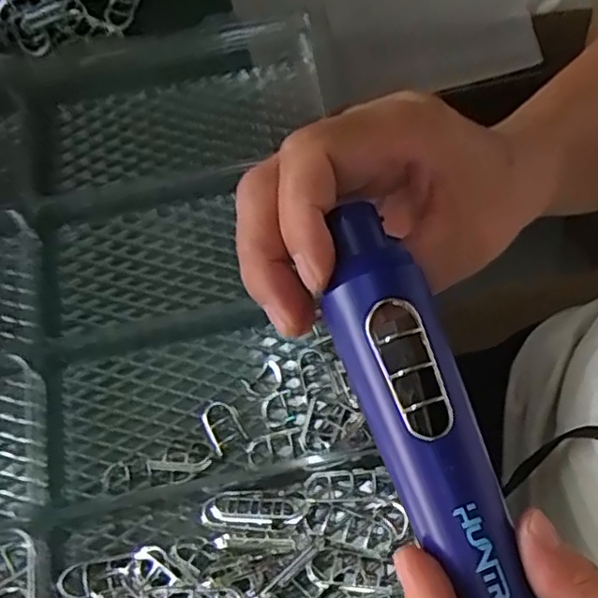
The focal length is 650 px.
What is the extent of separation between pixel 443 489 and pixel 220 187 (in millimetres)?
316

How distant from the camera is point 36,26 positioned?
1.903 feet

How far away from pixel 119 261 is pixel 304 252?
26.5 cm

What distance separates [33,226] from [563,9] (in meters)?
0.845

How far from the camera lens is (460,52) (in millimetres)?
1006

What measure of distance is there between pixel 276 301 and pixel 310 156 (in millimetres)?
49

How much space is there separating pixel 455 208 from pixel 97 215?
30.2 centimetres

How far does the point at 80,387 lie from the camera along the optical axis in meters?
0.429

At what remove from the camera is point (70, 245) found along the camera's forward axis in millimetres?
483

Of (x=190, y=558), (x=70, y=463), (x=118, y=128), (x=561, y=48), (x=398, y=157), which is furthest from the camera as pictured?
(x=561, y=48)

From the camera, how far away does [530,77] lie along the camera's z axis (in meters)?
0.947

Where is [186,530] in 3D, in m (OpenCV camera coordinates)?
(-0.062, 0.134, 0.371)

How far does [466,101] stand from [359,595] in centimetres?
73.9

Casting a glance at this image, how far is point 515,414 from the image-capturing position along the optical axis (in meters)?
0.484

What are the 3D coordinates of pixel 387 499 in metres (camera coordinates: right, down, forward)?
(0.050, 0.111, 0.341)

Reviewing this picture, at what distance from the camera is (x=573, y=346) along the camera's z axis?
461 millimetres

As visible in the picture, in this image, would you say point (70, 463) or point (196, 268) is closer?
point (70, 463)

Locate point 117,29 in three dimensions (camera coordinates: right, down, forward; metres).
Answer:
(-0.124, -0.192, 0.577)

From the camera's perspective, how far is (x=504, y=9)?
1026 millimetres

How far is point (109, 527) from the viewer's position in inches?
14.81

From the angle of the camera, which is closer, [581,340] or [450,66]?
[581,340]

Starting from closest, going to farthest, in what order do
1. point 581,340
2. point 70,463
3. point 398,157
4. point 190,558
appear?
point 398,157, point 190,558, point 70,463, point 581,340
